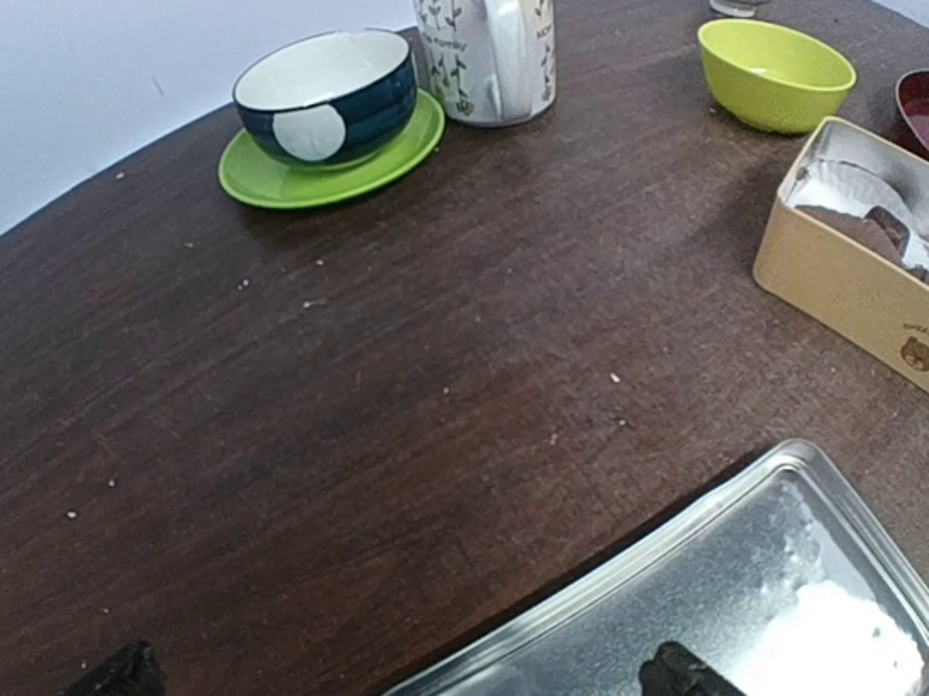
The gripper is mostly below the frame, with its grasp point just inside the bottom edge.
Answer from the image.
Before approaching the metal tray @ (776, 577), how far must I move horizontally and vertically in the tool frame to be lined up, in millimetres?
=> 132 millimetres to the right / 44 millimetres down
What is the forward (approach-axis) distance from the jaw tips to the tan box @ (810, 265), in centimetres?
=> Around 14.8 centimetres
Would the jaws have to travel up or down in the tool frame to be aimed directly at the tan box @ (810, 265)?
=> Up
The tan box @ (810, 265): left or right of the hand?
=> Right
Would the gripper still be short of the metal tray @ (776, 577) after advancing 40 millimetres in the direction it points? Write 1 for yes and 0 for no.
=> 1
